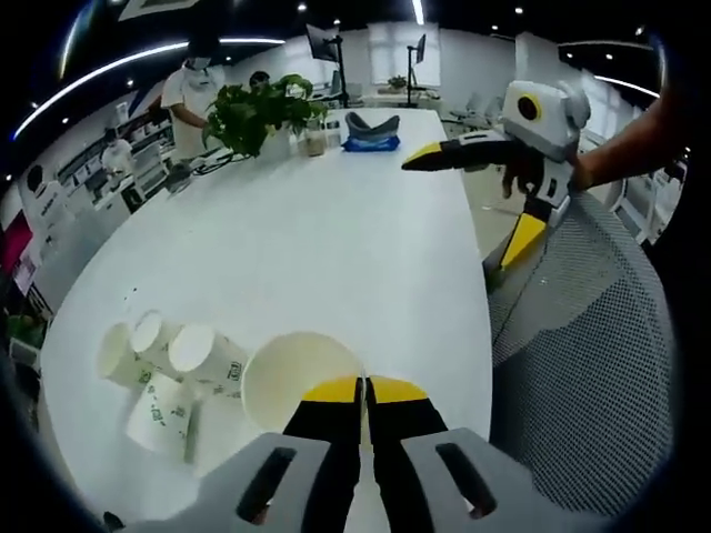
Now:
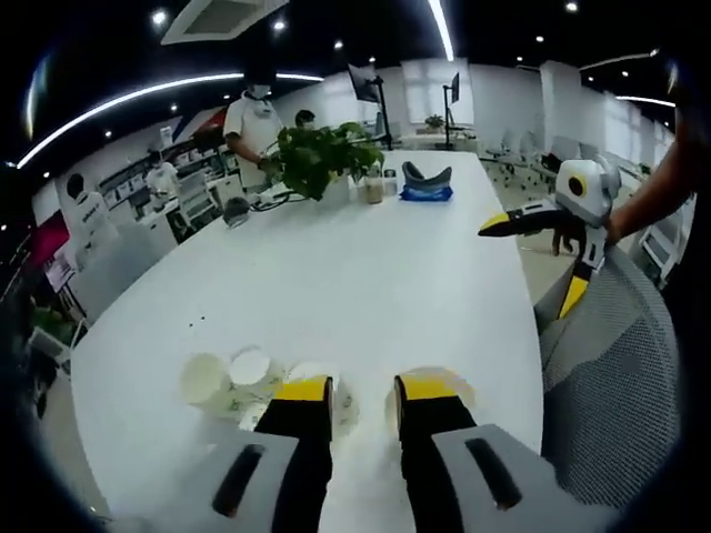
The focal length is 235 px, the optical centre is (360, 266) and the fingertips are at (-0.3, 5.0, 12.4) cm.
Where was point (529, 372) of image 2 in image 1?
[478, 341]
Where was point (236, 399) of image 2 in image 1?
[145, 369]
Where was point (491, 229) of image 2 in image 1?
[420, 160]
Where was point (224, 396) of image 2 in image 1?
[132, 366]
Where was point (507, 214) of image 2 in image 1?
[439, 144]
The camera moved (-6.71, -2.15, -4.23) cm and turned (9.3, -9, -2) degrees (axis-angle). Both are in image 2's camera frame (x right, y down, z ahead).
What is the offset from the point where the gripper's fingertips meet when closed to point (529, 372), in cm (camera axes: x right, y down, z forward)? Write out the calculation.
Same point in image 1: (478, 341)
Lens distortion: too large to triangulate
Depth by eye ≈ 22.8 cm
Right of the camera ≈ 22.3 cm
Down from the camera ≈ 14.1 cm
From the fingertips = (right, down, depth) - fingertips = (22.3, 14.1, 22.8) - (-0.3, 5.0, 12.4) = (22.6, 9.1, 10.4) cm
Between the fingers? no
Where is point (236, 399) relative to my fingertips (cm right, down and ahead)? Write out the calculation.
Same point in image 1: (145, 369)
Lens distortion: too large to triangulate
Depth by eye ≈ 21.7 cm
Right of the camera ≈ -14.8 cm
Down from the camera ≈ 15.8 cm
From the fingertips = (right, down, depth) - fingertips = (-14.8, 15.8, 21.7) - (-0.3, 5.0, 12.4) = (-14.5, 10.8, 9.3) cm
Between the fingers? no
